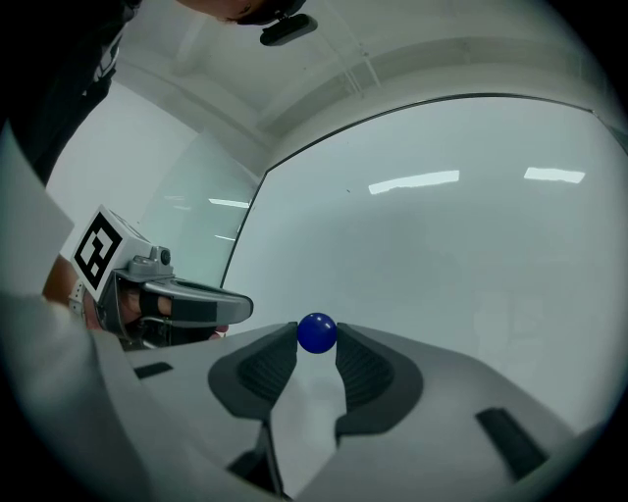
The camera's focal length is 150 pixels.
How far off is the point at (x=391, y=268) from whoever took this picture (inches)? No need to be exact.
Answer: 7 inches
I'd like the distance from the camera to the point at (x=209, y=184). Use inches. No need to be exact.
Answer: 43 inches
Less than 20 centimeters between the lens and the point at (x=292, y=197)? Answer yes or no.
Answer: No
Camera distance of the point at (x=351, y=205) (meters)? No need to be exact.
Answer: 0.24 meters
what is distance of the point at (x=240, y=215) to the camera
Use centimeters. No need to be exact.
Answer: 137 centimeters
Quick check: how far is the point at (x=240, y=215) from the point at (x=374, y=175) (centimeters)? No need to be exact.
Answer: 144 centimeters
